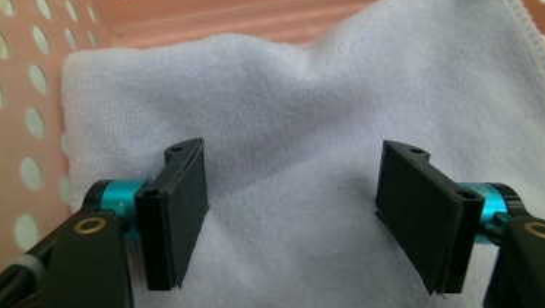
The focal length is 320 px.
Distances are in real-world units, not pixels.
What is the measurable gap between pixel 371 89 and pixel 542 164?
0.241 feet

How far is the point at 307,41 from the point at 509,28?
0.089 meters

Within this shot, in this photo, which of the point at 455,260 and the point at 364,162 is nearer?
the point at 455,260

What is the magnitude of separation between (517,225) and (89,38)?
16.6 centimetres

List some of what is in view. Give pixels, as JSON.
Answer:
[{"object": "top towel", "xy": [303, 104]}]

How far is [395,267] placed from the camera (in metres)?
0.097

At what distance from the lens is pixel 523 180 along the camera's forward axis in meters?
0.122

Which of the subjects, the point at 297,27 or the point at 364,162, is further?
the point at 297,27

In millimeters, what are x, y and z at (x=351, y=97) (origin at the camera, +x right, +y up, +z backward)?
(29, 21, -117)

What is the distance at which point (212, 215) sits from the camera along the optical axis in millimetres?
107

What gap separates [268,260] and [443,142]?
0.081 meters

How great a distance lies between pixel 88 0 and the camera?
142mm

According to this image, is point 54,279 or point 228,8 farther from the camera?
point 228,8

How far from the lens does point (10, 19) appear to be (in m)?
0.090

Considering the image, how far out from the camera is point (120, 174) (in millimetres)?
96

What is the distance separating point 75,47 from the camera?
0.380ft

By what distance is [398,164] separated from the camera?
0.091 metres

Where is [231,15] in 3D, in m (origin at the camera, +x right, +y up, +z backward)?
(-0.022, 0.076, -0.170)
